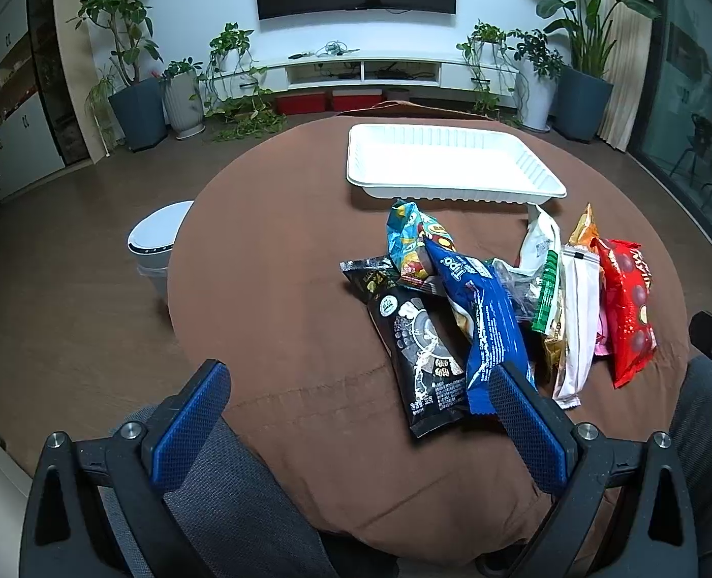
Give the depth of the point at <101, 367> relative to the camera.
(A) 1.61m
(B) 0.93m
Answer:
B
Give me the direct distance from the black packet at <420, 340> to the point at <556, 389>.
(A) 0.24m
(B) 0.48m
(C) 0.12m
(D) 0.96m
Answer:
C
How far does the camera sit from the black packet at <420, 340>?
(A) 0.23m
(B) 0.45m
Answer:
A
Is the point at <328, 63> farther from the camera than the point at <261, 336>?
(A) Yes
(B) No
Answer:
A
